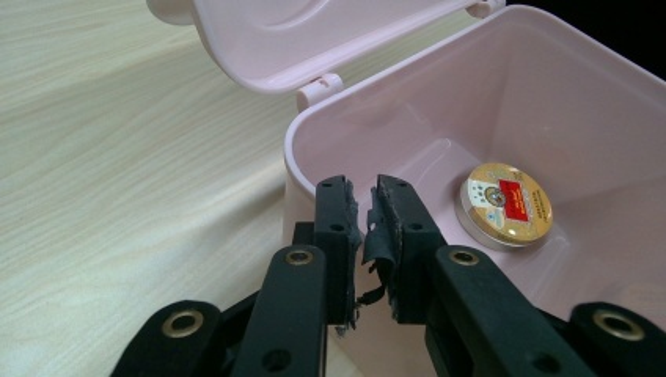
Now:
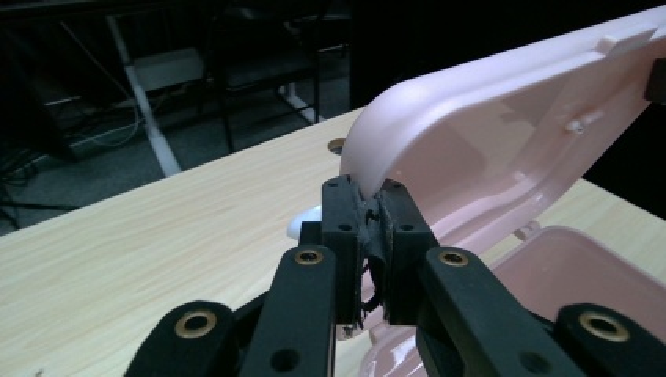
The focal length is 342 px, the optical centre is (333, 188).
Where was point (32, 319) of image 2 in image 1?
out of view
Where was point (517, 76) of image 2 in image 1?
out of view
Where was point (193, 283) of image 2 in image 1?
[46, 113]
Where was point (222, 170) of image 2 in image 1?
out of view
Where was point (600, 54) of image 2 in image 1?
out of view
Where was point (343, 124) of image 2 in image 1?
out of view
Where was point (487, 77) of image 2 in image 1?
out of view
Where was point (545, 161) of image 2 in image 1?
out of view
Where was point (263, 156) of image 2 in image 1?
out of view
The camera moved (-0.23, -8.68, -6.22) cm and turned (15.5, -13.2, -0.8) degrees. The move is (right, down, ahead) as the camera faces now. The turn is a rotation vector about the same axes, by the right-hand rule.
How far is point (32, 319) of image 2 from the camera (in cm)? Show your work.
In image 1: out of view, so can't triangulate
Depth by eye: about 34.1 cm
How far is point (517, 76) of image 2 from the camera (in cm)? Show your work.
In image 1: out of view, so can't triangulate
Depth by eye: about 12.5 cm
